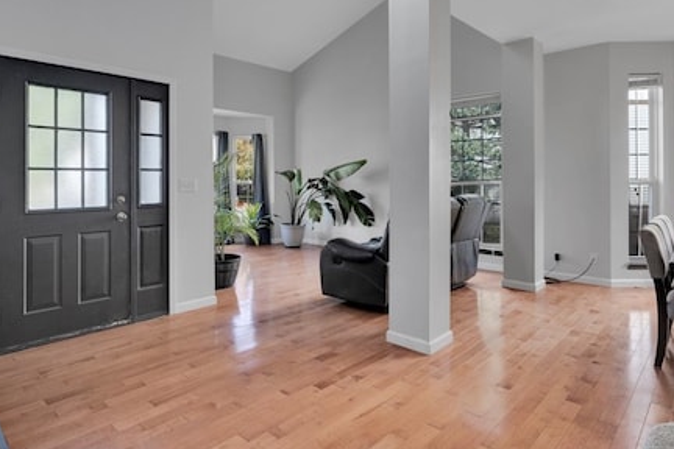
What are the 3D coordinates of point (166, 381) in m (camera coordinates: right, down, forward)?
(-1.02, 0.92, 2.72)

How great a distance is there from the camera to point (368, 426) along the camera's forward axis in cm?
231

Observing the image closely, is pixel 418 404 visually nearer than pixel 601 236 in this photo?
Yes

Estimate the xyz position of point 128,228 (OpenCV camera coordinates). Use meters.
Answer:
(-1.76, 0.03, 3.71)

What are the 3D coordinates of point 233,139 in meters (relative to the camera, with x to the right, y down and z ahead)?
(-2.10, -1.72, 8.88)

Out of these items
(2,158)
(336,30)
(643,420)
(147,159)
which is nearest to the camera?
(643,420)

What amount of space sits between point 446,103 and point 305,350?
202cm

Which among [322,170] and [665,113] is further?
[322,170]

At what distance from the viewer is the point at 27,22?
9.79 feet

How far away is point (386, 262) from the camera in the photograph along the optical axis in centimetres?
415

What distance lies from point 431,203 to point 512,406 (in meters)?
1.30

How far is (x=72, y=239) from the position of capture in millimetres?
3379

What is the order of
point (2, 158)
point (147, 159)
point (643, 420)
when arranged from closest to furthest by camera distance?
1. point (643, 420)
2. point (2, 158)
3. point (147, 159)

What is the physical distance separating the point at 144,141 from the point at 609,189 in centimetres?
485

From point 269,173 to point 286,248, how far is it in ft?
4.89

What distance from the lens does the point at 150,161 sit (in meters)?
3.85

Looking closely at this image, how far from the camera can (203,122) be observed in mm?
4141

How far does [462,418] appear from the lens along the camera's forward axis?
7.94 ft

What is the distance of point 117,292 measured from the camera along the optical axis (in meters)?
3.67

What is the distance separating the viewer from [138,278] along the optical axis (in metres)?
3.79

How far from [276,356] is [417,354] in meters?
0.96

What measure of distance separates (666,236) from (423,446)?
2.51m

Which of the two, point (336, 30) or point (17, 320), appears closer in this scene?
point (17, 320)
